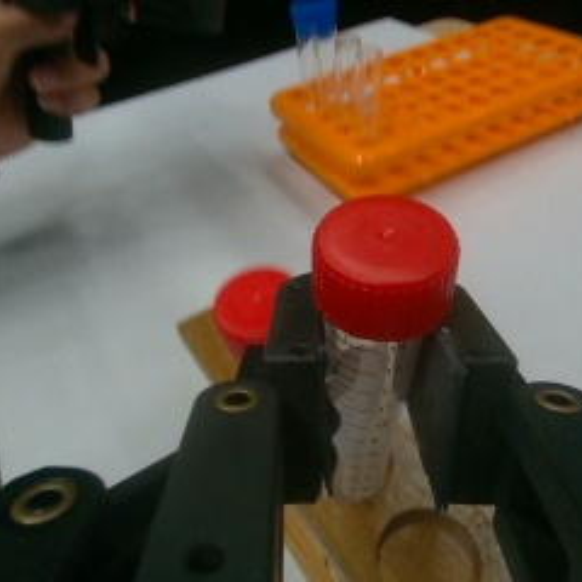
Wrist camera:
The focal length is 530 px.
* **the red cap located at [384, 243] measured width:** 2 centimetres
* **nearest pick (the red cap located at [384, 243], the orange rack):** the red cap
